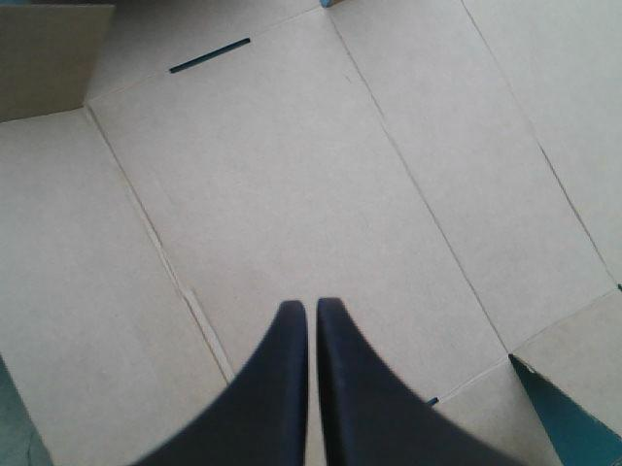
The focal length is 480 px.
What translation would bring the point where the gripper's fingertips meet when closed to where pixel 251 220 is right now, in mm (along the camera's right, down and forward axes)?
(-39, -24, 204)

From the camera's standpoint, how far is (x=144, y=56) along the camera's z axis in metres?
0.326

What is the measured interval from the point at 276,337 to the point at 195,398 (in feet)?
0.774

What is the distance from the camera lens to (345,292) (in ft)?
1.077

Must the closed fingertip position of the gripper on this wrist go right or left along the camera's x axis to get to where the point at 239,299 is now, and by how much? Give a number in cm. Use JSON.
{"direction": "left", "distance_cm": 4.6}

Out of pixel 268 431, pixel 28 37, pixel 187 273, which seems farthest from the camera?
pixel 187 273

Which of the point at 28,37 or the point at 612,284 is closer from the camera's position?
the point at 28,37

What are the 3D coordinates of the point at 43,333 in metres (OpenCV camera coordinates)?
(-0.159, 0.075, 0.293)

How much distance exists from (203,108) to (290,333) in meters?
0.258

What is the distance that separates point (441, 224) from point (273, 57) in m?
0.169

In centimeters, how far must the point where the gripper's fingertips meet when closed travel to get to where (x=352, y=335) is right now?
2.6

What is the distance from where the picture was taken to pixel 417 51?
0.357 m

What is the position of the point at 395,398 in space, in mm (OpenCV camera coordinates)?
(14, 29, 74)

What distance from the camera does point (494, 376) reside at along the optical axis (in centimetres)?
33.9

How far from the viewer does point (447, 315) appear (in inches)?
13.33

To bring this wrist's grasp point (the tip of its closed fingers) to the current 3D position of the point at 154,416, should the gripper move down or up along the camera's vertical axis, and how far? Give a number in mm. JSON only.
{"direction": "down", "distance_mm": 96}

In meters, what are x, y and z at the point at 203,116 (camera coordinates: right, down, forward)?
(-0.070, -0.063, 0.327)

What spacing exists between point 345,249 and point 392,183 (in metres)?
0.058

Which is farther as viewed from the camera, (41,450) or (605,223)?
(605,223)

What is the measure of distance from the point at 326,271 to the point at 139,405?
0.468 feet

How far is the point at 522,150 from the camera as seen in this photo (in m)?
0.363

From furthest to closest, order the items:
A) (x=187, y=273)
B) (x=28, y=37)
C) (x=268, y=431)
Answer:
(x=187, y=273), (x=28, y=37), (x=268, y=431)

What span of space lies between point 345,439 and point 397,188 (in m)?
0.290

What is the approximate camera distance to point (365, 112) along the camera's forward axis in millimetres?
346

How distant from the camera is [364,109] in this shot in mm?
346

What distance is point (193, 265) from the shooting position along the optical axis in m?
0.314
